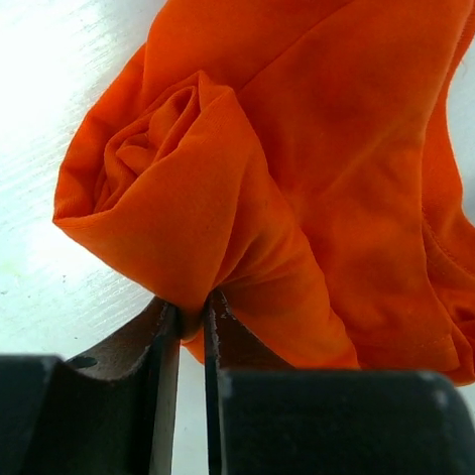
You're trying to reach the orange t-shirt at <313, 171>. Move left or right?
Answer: right
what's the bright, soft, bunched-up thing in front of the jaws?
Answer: a piece of orange fabric
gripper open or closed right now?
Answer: It's closed, or nearly so, pinching some of the material between its fingers.
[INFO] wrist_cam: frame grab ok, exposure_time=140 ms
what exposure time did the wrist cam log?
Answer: The logged exposure time is 140 ms.
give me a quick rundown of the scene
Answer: A black two-finger gripper at the bottom of the view is pinching a fold of orange cloth. The rest of the cloth spreads up and to the right over a pale, lightly scuffed surface.
